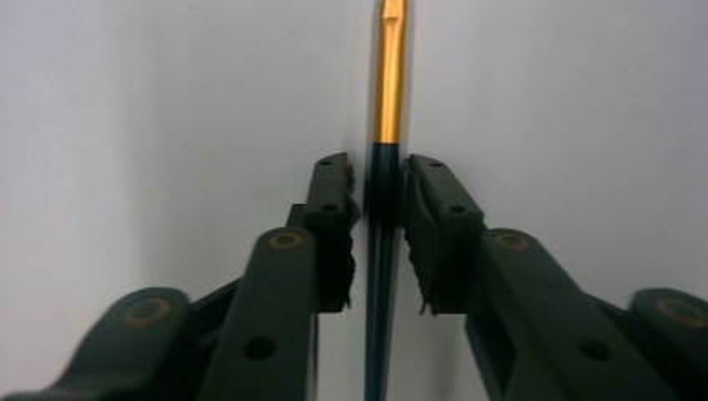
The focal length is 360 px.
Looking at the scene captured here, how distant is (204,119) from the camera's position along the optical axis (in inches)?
4.16

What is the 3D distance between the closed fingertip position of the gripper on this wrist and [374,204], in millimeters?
14

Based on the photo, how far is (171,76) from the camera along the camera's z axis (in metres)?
0.103

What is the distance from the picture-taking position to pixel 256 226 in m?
0.112

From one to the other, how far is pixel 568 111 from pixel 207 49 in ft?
0.337

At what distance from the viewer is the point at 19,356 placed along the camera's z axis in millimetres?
126

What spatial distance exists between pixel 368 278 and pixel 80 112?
0.099 metres

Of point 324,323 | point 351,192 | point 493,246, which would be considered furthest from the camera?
point 324,323

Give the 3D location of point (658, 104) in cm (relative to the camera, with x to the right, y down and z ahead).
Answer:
(8.4, -2.7, 10.0)

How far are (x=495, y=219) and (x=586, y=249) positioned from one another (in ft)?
0.098

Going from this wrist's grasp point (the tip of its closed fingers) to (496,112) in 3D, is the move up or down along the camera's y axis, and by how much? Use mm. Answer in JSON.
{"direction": "up", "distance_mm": 27}

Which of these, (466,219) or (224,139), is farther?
(224,139)

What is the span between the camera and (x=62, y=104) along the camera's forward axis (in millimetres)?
106

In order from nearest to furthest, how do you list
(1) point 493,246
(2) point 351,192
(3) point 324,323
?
(1) point 493,246, (2) point 351,192, (3) point 324,323

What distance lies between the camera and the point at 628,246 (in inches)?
4.29

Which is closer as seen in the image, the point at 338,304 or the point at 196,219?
the point at 338,304

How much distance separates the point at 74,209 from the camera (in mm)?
113

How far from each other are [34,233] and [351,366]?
112mm

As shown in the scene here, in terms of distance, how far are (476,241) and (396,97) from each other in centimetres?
4.7

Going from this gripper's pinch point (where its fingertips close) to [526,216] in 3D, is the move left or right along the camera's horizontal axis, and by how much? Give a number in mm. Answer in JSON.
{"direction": "right", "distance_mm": 42}

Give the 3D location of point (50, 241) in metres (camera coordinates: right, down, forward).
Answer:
(-0.098, 0.013, 0.116)

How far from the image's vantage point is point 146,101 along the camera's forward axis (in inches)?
4.14

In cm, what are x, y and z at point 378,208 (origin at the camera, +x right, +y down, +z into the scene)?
(0.7, 0.2, 9.8)

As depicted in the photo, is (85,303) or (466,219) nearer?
(466,219)

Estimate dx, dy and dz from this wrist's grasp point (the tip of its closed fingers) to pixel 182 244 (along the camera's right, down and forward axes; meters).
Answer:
(-0.064, 0.012, 0.003)

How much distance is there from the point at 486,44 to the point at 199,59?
8.0 cm

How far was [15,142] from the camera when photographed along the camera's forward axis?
10.9 centimetres
